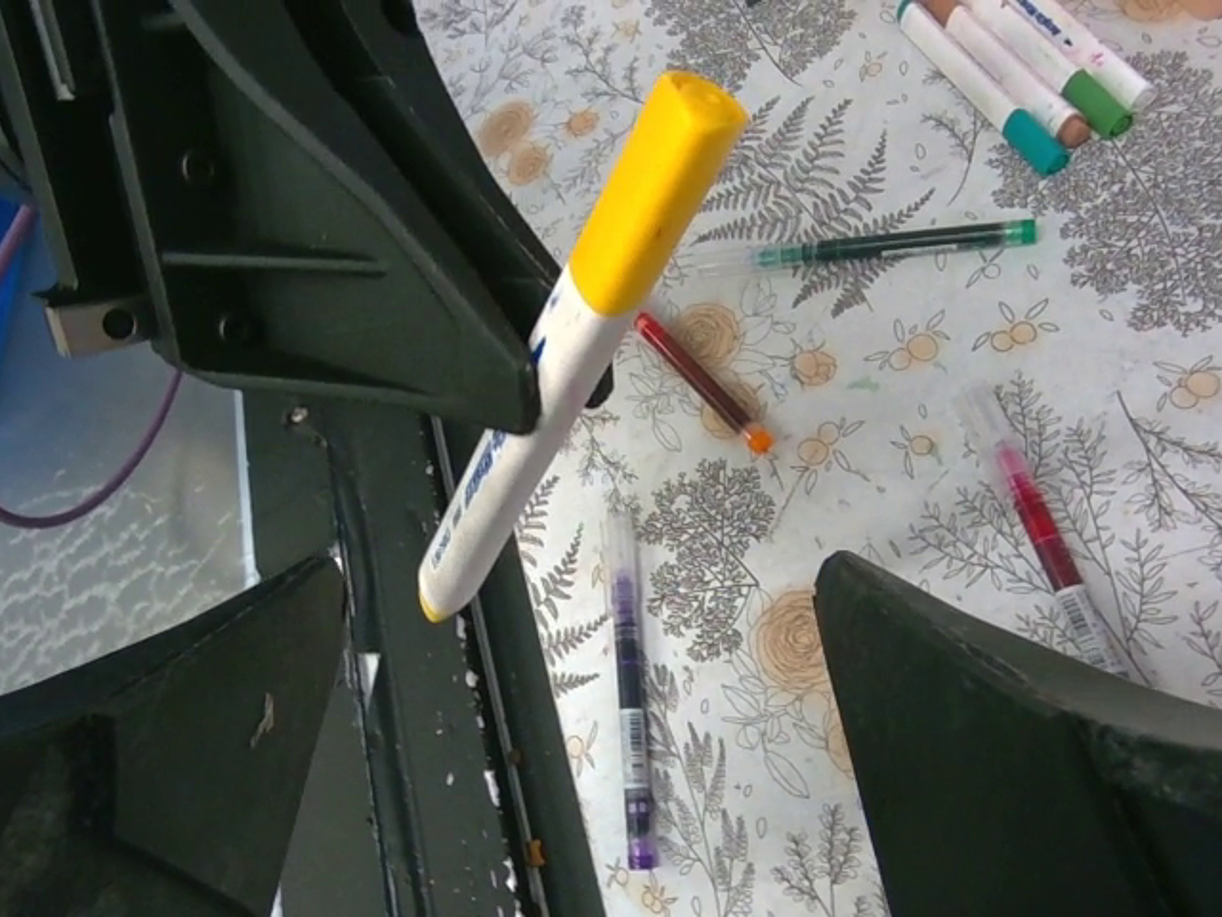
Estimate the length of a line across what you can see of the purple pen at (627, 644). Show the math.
Physical size ≈ 14.0 cm
Edge pixels: (618, 513), (643, 867)
Size in the image = sqrt((643 - 618)^2 + (867 - 513)^2) = 355 px
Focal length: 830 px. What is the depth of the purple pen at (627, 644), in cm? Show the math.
Depth = focal length * physical size / size in the image = 830 * 14.0 / 355 = 32.7 cm
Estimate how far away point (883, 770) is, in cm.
11.7
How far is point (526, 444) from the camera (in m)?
0.133
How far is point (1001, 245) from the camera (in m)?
0.335
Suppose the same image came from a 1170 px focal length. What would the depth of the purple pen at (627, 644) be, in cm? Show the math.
Depth = focal length * physical size / size in the image = 1170 * 14.0 / 355 = 46.1 cm
